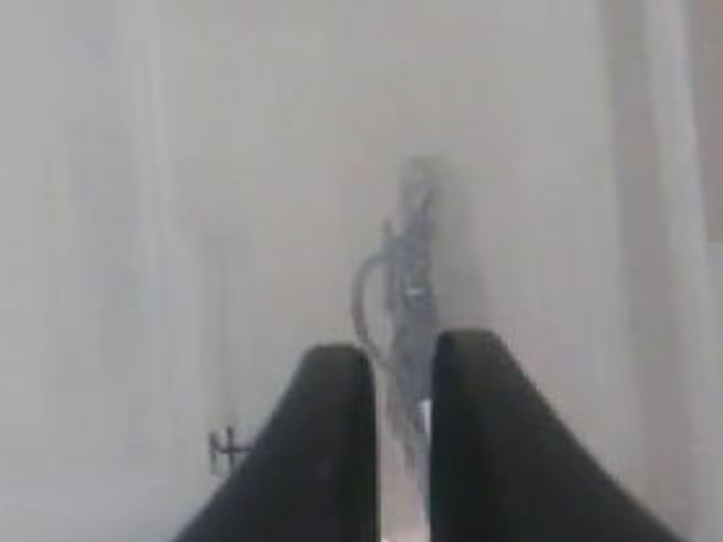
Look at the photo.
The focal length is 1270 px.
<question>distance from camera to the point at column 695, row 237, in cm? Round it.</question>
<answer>21 centimetres.</answer>
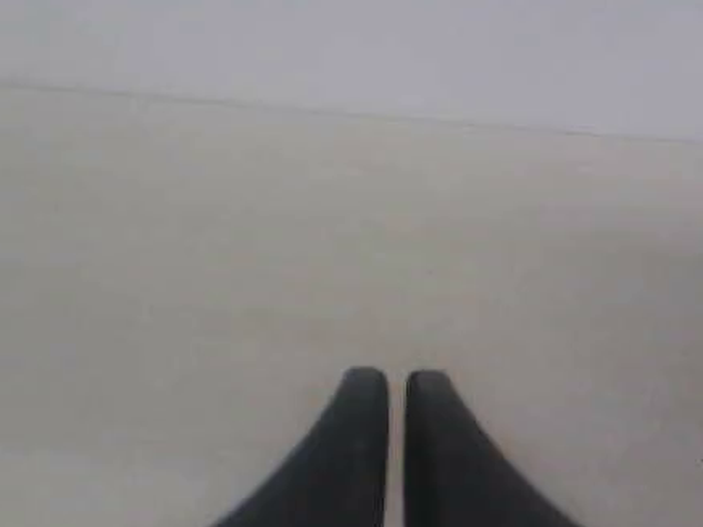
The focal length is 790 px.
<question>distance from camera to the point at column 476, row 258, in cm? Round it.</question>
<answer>46 centimetres.</answer>
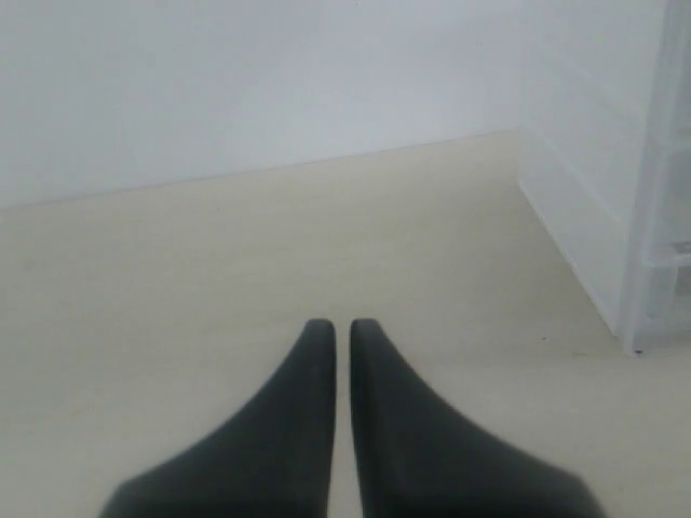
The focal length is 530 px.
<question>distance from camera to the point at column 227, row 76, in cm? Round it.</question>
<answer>55 centimetres.</answer>
